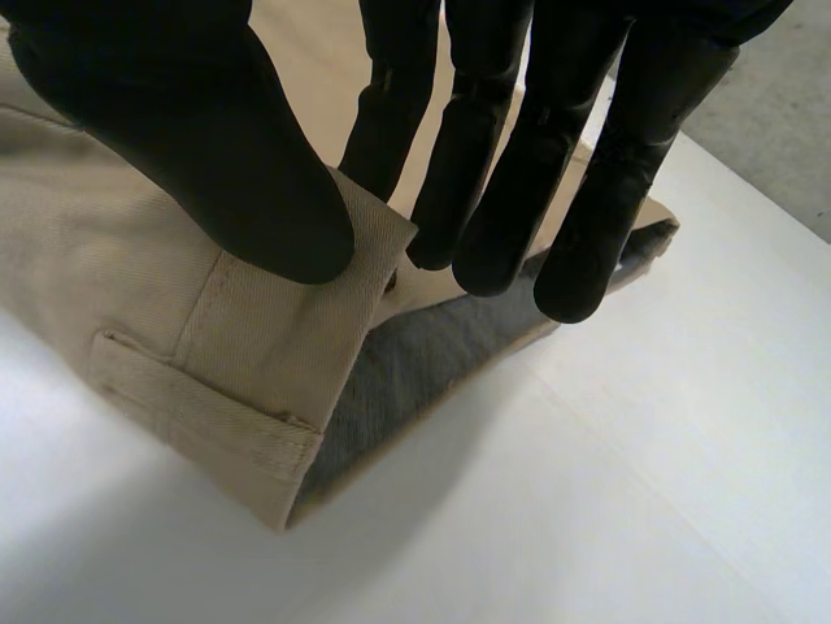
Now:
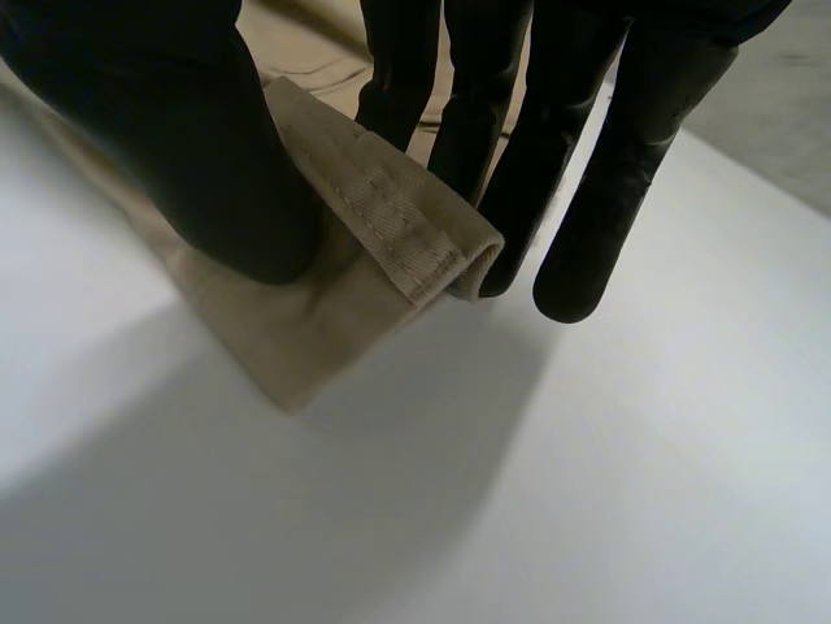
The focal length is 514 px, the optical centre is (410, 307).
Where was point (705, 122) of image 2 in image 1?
[806, 205]
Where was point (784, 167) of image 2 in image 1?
out of view
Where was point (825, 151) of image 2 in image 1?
out of view
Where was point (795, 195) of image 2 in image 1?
out of view
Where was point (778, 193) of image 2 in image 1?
out of view
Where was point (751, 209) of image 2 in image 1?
out of view
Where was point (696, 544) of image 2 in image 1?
out of view
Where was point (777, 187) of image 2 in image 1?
out of view
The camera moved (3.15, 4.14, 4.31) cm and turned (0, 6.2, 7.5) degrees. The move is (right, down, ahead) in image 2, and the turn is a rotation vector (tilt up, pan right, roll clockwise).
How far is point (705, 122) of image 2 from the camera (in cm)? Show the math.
Match in image 1: (806, 205)
Lens distortion: small
Without the rotation = (806, 205) rotated by (0, -6.2, -7.5) degrees = (709, 168)
Shift in y = 168 - 122 = 46 px
Pixels from centre = 168 - 307 = -139 px
Depth = (focal length × move down - pixels from centre × move ahead) / shift = (514 × 4.14 - (-139) × 4.31) / 46 = (2127.96 - (-599.09)) / 46 = 2727.05 / 46 = 59.3 cm
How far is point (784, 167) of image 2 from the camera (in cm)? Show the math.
Match in image 1: out of view, so can't triangulate
Depth ≈ 56.5 cm
